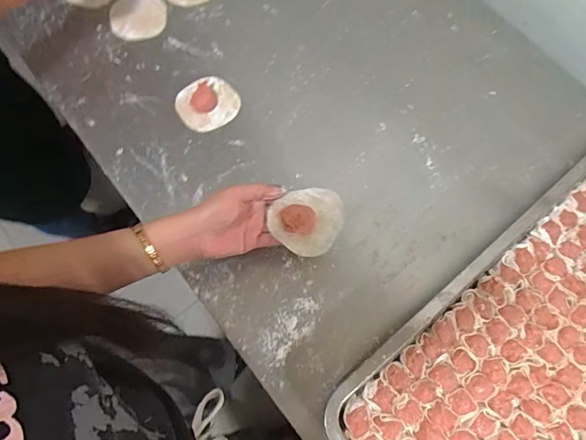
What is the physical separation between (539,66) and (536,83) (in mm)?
33

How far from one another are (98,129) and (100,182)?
291mm

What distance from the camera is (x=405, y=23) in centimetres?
62.3

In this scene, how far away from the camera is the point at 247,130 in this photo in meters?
0.581

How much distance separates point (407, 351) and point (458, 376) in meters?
0.059

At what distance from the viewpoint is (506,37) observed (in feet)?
2.014

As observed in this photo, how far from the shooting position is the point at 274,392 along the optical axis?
1.573 ft

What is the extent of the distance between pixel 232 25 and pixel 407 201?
0.376 m

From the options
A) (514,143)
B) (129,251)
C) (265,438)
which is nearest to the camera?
(129,251)

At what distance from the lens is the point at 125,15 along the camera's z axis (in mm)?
645

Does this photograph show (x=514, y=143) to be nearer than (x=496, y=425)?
No

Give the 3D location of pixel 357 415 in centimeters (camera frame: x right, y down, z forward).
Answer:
(6.7, 20.5, 43.3)

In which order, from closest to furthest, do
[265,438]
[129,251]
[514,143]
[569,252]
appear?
[129,251], [569,252], [514,143], [265,438]

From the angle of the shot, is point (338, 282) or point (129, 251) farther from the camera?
point (338, 282)

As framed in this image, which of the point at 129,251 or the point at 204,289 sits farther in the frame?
the point at 204,289

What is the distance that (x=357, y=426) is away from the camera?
1.416ft

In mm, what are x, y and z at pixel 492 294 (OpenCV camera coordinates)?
(230, 86, 472)

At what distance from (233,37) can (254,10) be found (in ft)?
0.174

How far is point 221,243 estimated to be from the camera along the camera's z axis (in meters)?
0.444

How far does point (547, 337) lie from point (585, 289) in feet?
0.249

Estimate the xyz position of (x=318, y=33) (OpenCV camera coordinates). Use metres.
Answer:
(0.038, -0.277, 0.616)

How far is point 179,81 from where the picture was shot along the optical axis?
61.1 cm

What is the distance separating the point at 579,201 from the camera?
50.0 centimetres
